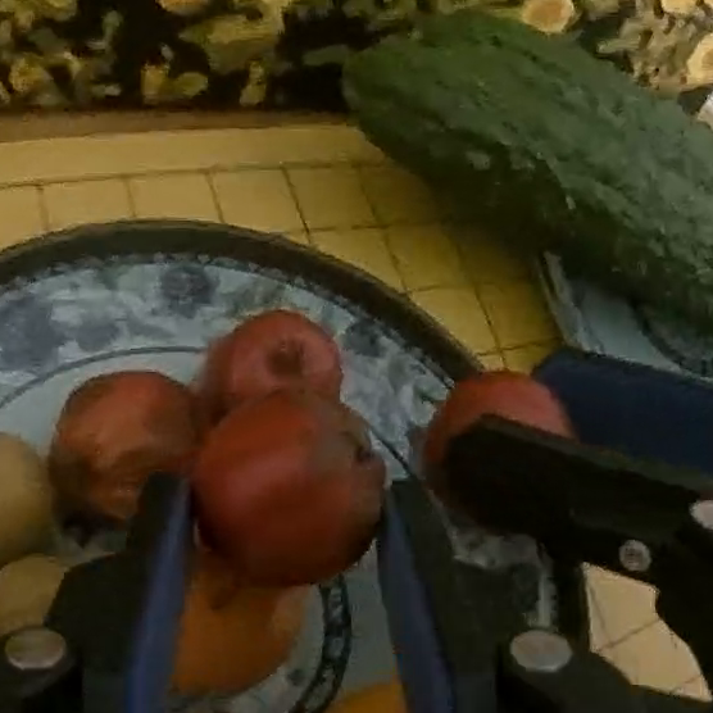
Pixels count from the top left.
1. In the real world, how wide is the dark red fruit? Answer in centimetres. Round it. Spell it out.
Three centimetres.
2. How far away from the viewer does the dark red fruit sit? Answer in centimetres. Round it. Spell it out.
Eleven centimetres.
